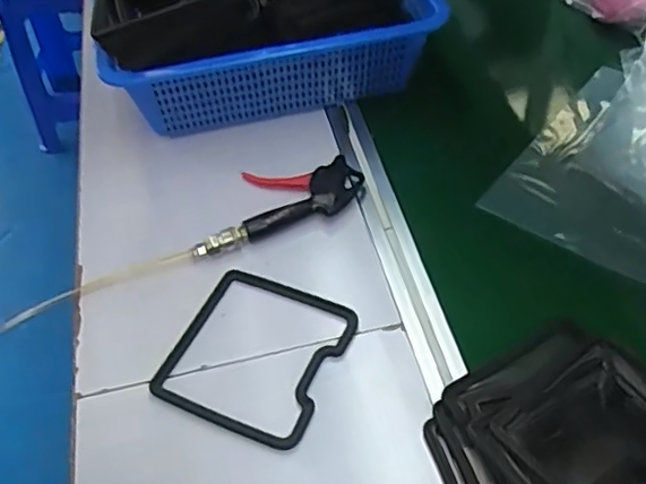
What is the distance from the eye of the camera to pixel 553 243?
0.713 metres

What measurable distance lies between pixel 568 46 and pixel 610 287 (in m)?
0.809

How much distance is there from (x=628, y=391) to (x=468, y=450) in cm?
13.4

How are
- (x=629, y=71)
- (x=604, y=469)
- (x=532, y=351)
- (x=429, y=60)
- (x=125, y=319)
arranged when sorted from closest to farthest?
(x=604, y=469) → (x=532, y=351) → (x=125, y=319) → (x=629, y=71) → (x=429, y=60)

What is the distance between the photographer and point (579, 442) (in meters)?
0.537

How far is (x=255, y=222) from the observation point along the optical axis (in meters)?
0.698

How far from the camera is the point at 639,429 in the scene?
1.740ft

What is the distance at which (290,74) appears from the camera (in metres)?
0.770

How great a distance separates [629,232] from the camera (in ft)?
2.294

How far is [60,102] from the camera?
1722mm

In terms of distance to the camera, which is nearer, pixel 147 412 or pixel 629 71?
pixel 147 412

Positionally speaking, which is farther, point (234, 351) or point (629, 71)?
point (629, 71)

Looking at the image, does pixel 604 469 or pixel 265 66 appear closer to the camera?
pixel 604 469

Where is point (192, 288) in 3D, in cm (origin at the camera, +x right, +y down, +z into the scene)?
(-13.0, 4.7, 68.9)

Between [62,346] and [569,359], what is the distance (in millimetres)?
1064

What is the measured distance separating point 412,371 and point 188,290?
0.241 metres

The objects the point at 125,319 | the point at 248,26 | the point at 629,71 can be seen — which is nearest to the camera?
the point at 125,319

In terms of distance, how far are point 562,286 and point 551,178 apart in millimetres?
124

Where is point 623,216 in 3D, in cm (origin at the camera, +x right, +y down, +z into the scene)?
(31.0, -2.6, 70.9)

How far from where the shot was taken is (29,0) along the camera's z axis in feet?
5.069

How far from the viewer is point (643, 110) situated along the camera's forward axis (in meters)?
0.814

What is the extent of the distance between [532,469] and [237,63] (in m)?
0.484

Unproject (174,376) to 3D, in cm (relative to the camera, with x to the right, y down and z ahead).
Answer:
(-13.1, 11.9, 60.9)
